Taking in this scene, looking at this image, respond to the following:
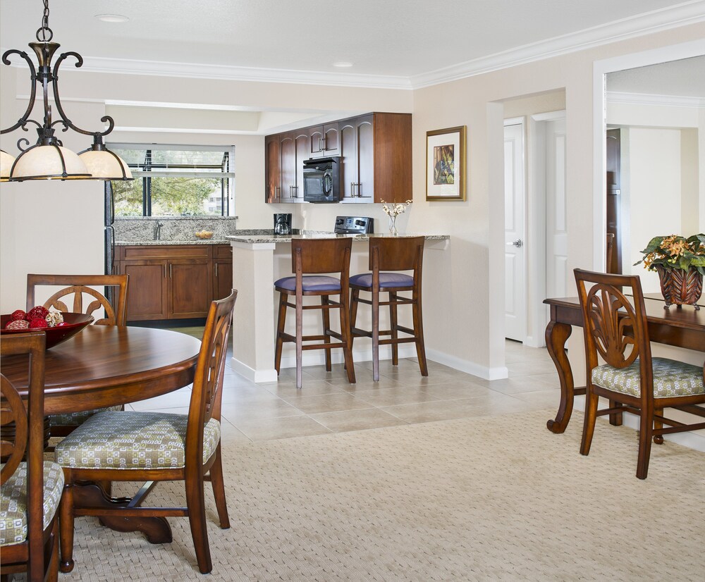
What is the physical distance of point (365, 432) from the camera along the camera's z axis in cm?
403

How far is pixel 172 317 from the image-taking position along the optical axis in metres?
7.71

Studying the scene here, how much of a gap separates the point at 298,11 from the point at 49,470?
2.70m

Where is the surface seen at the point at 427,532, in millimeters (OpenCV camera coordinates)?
(277, 892, 2760)

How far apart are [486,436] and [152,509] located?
204cm

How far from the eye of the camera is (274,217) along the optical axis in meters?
8.41

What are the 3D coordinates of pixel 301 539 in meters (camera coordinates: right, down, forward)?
(-0.19, 0.90, 2.71)

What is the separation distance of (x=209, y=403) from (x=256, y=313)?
2.64m

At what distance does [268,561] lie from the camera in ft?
8.31

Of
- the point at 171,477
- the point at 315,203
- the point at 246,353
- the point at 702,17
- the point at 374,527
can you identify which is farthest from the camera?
the point at 315,203

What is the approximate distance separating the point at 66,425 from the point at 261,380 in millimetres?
2409

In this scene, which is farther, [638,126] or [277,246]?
[277,246]

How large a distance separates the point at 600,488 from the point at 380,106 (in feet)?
11.9

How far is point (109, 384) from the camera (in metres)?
2.12

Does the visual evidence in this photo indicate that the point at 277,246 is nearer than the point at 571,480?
No

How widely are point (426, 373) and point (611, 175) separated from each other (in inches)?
77.3

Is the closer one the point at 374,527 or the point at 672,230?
the point at 374,527

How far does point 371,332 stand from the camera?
5477mm

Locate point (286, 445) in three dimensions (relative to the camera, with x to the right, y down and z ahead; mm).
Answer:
(-335, 787, 3799)

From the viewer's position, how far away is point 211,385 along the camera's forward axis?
8.34 feet

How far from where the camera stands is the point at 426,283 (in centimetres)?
593

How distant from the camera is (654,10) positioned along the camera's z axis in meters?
3.77

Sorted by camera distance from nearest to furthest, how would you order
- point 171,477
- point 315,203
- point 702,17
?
point 171,477, point 702,17, point 315,203
